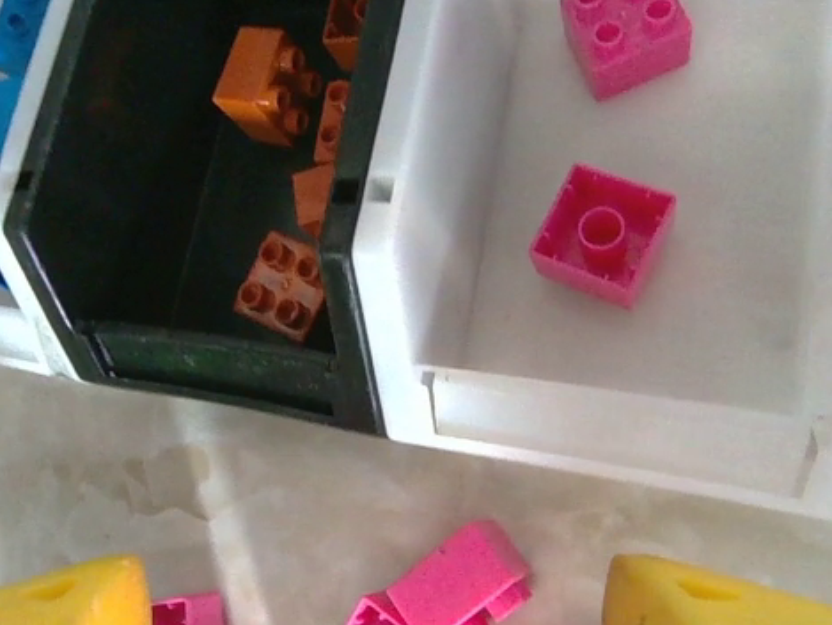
Moving from the orange lego at (263,89) to the pink lego at (627,22), does the horizontal pixel coordinate increase?
yes
If a reach ended at the orange lego at (263,89) instead of the pink lego at (627,22), which way must the arm go to fix it, right or left?
right
